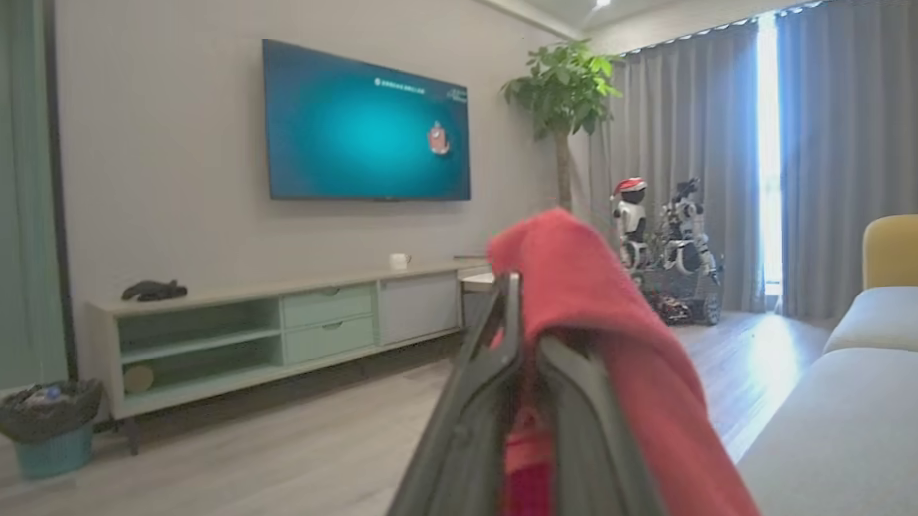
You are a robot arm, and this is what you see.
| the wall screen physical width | 2.3ft |
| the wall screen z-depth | 8.3ft |
